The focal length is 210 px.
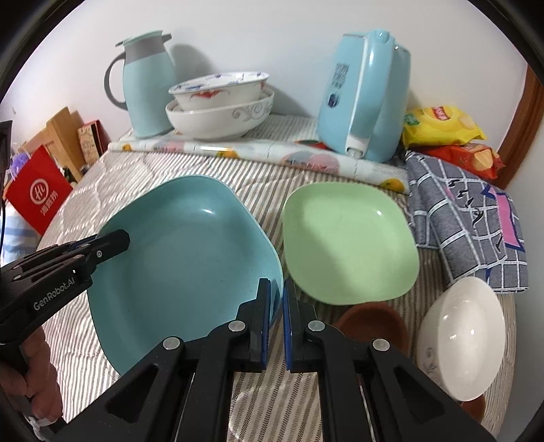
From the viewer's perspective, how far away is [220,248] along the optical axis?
155 mm

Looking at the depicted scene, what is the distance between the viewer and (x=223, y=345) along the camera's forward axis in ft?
0.214

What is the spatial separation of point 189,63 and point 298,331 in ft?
1.773

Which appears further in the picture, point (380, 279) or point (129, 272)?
point (380, 279)

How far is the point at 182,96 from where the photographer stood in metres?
0.249

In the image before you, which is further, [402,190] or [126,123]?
[126,123]

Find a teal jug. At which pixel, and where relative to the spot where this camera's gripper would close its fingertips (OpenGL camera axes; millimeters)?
(146, 85), offset (-253, 322, -145)

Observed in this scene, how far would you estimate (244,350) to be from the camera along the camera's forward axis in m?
0.069

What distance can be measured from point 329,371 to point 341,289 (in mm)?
151

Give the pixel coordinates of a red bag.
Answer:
(37, 193)

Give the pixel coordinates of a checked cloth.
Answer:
[469, 217]

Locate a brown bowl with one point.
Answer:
[374, 323]

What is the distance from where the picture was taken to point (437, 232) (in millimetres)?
185

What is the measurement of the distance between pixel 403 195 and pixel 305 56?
320 mm

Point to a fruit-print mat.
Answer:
(272, 153)

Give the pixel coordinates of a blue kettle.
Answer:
[367, 98]

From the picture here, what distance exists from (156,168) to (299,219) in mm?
259

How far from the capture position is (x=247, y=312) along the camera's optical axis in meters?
0.090

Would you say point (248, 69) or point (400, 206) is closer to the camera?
point (400, 206)

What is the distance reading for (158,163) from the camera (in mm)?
313

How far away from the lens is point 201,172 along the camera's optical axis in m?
0.292

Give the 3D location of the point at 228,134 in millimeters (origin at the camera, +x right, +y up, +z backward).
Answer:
(-74, 151, -297)

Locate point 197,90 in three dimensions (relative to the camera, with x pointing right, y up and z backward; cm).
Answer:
(-11.2, 20.2, -23.5)
